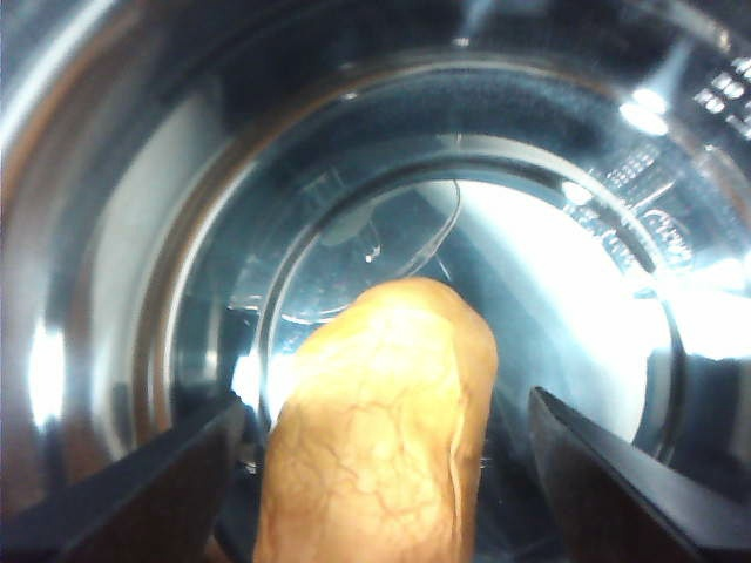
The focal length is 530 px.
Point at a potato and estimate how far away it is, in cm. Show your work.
Position in the image: (371, 472)
Endpoints: (282, 412), (482, 439)
Apparent span = sqrt((482 - 282)^2 + (439 - 412)^2) = 202 px
Physical span: about 4.3 cm
Distance = focal length * physical span / apparent span = 530 * 4.3 / 202 = 11.3 cm
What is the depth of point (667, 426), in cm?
16.6
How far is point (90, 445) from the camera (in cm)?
13.5
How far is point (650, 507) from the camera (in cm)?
7.8
